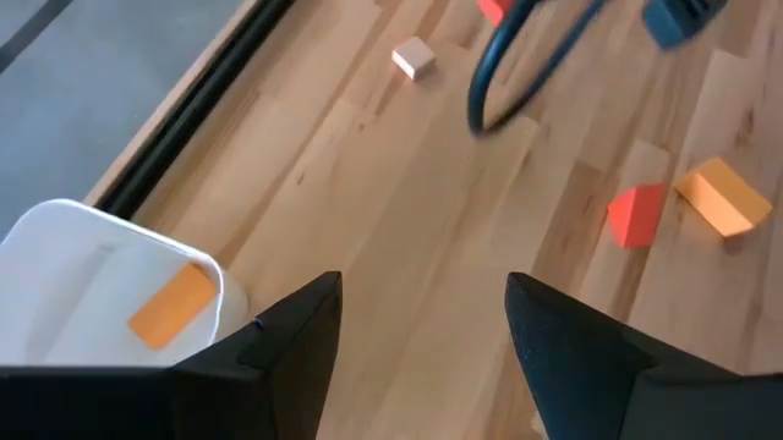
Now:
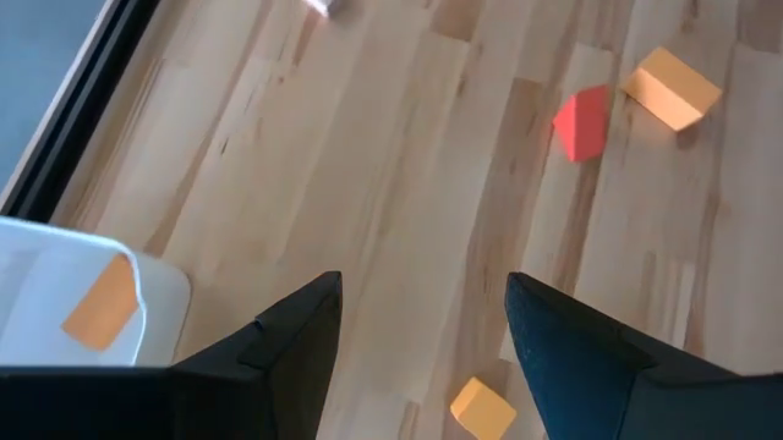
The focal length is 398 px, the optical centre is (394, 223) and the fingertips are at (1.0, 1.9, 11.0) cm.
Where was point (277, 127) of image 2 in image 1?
[352, 169]
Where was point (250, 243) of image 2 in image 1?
[313, 270]
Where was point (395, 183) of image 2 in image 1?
[455, 239]
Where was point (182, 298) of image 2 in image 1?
[242, 312]
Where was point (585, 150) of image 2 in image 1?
[635, 239]
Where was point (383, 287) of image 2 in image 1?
[431, 332]
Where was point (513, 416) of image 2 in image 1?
out of view
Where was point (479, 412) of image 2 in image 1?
out of view
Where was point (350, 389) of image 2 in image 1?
[386, 426]
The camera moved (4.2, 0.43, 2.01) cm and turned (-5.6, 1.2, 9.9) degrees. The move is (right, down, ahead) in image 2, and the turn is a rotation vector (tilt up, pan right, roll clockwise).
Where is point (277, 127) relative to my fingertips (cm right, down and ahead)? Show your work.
Same point in image 1: (352, 169)
Lens distortion: small
Without the rotation = (352, 169) rotated by (5.6, -1.2, -9.9) degrees = (331, 138)
Disparity in x = 331 - 277 = 54 px
Pixels from centre = 331 - 394 = -63 px
Depth = (focal length · move right - pixels from centre · move ahead) / disparity = (398 · 4.2 - (-63) · 2.01) / 54 = (1671.6 - (-126.63)) / 54 = 1798.23 / 54 = 33.3 cm
Right of the camera = (x - centre x) · depth / focal length = (277 - 394) · 33.3 / 398 = -9.8 cm
Down from the camera = (y - centre y) · depth / focal length = (127 - 223) · 33.3 / 398 = -8.0 cm
Offset = (right, down, depth) - fingertips = (-9.8, -8.0, 33.3) - (1.0, 1.9, 11.0) = (-10.8, -9.9, 22.3) cm
If I closed now, would that point be between the fingertips? no
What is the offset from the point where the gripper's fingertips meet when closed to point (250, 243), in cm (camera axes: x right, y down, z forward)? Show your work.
Same point in image 1: (313, 270)
Lens distortion: small
Without the rotation = (313, 270) rotated by (5.6, -1.2, -9.9) degrees = (311, 245)
Disparity in x = 311 - 250 = 61 px
Pixels from centre = 311 - 394 = -83 px
Depth = (focal length · move right - pixels from centre · move ahead) / disparity = (398 · 4.2 - (-83) · 2.01) / 61 = (1671.6 - (-166.83)) / 61 = 1838.43 / 61 = 30.1 cm
Right of the camera = (x - centre x) · depth / focal length = (250 - 394) · 30.1 / 398 = -10.9 cm
Down from the camera = (y - centre y) · depth / focal length = (243 - 223) · 30.1 / 398 = 1.5 cm
Offset = (right, down, depth) - fingertips = (-10.9, 1.5, 30.1) - (1.0, 1.9, 11.0) = (-11.9, -0.4, 19.1) cm
If I closed now, would that point be between the fingertips? no
